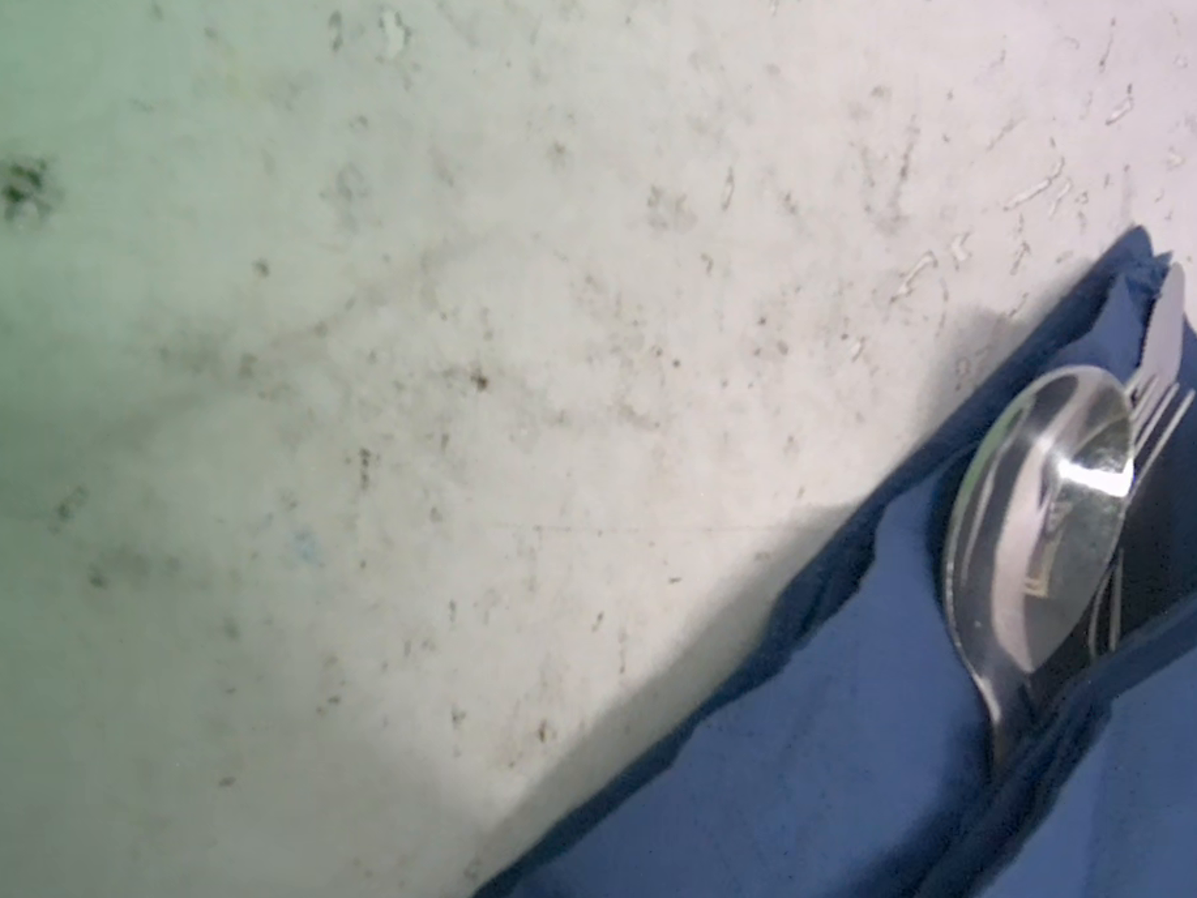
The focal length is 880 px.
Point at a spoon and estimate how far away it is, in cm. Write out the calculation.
Position in the image: (1050, 473)
Edge pixels: (969, 672), (1102, 369)
Size in the image = √((1102 - 969)² + (672 - 369)²) = 331 px
Physical size ≈ 4.6 cm
Distance from the camera = focal length × physical size / size in the image = 880 × 4.6 / 331 = 12.2 cm
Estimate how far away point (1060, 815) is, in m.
0.124
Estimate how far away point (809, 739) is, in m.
0.120
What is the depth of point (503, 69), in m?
0.105
